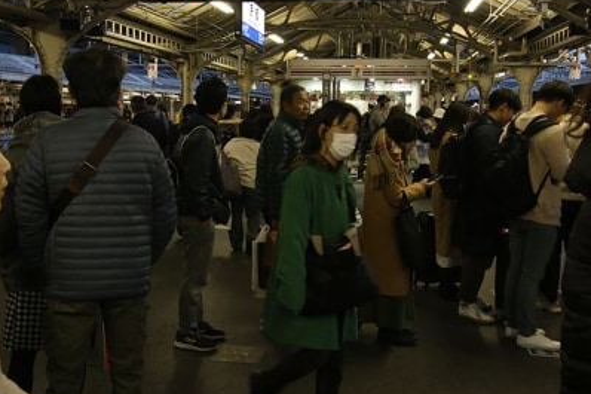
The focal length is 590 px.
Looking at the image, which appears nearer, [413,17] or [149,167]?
[149,167]

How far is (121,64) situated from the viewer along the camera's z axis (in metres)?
2.26

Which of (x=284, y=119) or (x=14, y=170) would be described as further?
(x=284, y=119)

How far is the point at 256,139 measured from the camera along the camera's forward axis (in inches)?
243

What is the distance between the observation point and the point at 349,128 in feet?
9.08

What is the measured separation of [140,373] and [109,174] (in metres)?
0.83

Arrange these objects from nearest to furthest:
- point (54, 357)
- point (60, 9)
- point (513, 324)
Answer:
point (54, 357)
point (513, 324)
point (60, 9)

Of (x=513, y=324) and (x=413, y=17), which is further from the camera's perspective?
(x=413, y=17)

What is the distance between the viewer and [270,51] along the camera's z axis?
19.1 metres

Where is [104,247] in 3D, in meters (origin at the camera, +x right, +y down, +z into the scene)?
(-0.71, 0.19, 2.15)

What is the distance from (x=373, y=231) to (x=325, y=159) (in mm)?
1360

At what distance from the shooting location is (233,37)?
14.4 meters

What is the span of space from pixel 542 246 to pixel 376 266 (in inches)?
41.4

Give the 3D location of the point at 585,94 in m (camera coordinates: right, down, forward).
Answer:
(0.74, -0.26, 1.55)

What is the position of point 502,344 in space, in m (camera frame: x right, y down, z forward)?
(1.38, 0.98, 4.07)

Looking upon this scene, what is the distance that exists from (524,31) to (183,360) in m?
13.8

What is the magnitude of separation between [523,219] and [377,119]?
6447 millimetres

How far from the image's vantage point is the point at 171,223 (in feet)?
7.78

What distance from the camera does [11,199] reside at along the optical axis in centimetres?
242

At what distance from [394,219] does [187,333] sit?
1547mm

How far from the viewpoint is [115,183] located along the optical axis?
2.15 metres

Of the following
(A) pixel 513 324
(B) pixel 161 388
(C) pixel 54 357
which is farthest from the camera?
(A) pixel 513 324

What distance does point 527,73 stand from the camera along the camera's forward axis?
1606 cm
